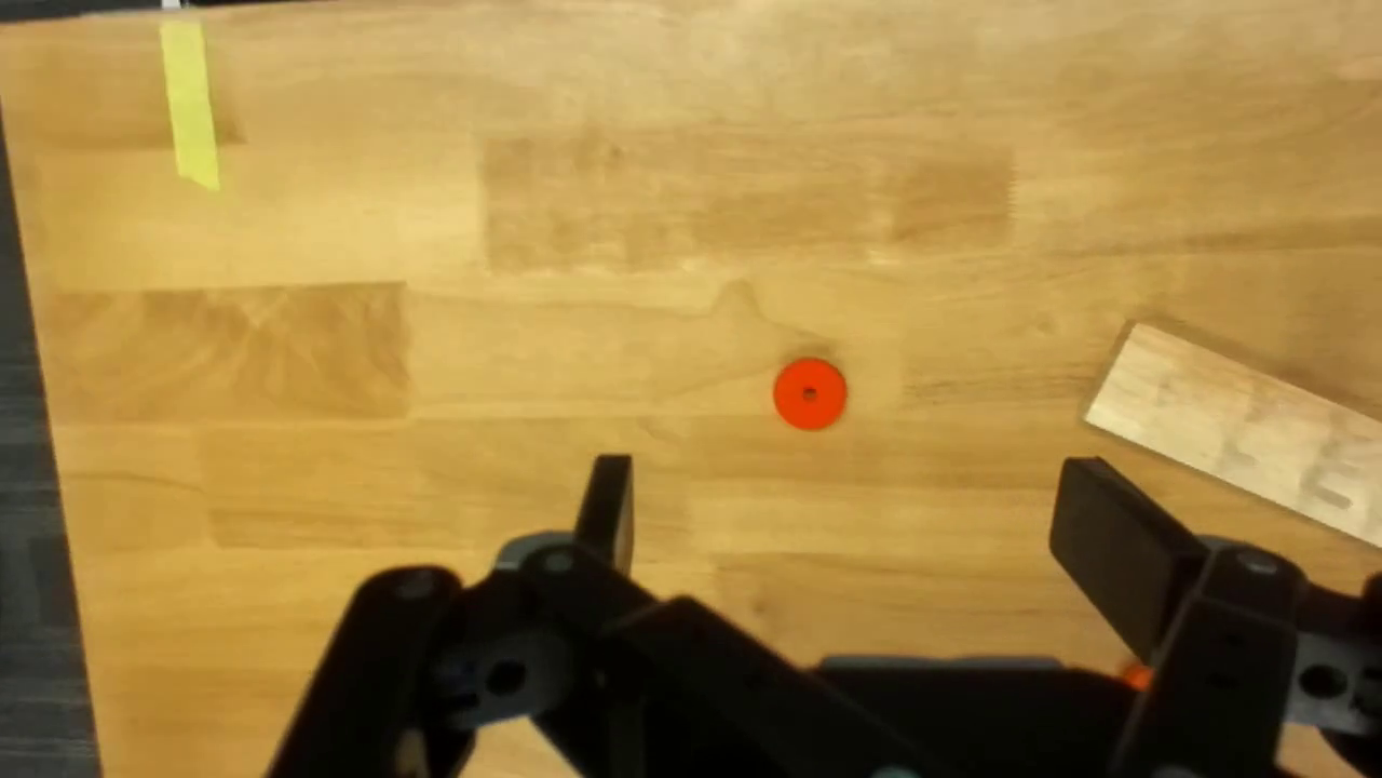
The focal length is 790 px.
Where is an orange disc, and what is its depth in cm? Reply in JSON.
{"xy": [808, 390], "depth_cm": 40.7}
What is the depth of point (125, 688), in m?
0.497
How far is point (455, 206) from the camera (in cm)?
42.5
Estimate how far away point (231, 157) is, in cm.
43.5
